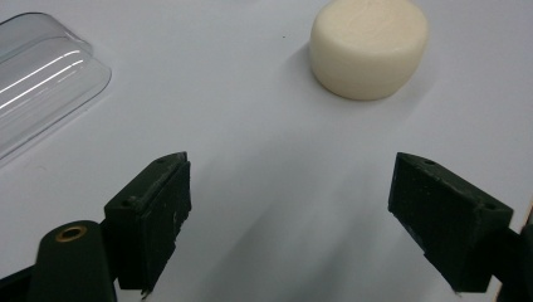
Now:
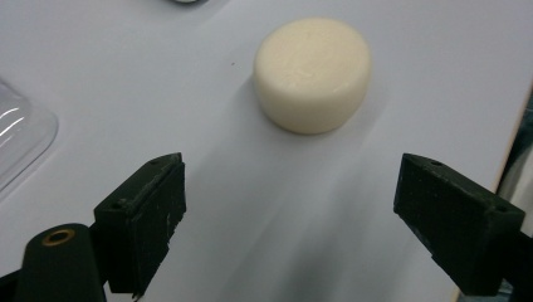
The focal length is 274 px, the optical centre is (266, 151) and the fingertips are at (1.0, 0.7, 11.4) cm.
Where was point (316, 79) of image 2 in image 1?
[375, 40]
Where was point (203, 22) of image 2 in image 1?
out of view
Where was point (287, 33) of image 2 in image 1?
[348, 1]
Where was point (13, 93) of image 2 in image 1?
[75, 38]
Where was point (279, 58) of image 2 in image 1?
[340, 20]
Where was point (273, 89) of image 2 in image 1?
[332, 46]
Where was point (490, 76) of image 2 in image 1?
out of view
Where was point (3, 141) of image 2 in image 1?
[61, 79]
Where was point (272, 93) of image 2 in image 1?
[331, 50]
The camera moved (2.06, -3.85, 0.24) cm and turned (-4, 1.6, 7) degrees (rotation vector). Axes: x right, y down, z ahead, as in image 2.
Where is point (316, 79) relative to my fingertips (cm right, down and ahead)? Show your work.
In image 1: (375, 40)
Lens distortion: small
Corrected for the turn = (375, 40) rotated by (4, -1.6, -7) degrees = (354, 6)
Shift in y = 6 - 79 = -73 px
Pixels from centre = 6 - 151 = -145 px
Depth = (focal length * move down - pixels from centre * move ahead) / shift = (274 * (-3.85) - (-145) * 0.24) / (-73) = (-1054.9 - (-34.8)) / (-73) = -1020.1 / (-73) = 14.0 cm
Right of the camera = (x - centre x) * depth / focal length = (316 - 266) * 14.0 / 274 = 2.6 cm
Down from the camera = (y - centre y) * depth / focal length = (79 - 151) * 14.0 / 274 = -3.7 cm
Offset = (right, down, depth) - fingertips = (2.6, -3.7, 14.0) - (1.0, 0.7, 11.4) = (1.6, -4.4, 2.6) cm
If I closed now, would that point be between the fingertips? no
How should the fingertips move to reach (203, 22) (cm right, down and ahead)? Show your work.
In image 1: out of view, so can't triangulate
Depth by eye ≈ 22.2 cm
Right of the camera ≈ -5.2 cm
Down from the camera ≈ -10.6 cm
Offset = (right, down, depth) - fingertips = (-5.2, -10.6, 22.2) - (1.0, 0.7, 11.4) = (-6.2, -11.3, 10.8) cm
If I closed now, would that point be between the fingertips? no
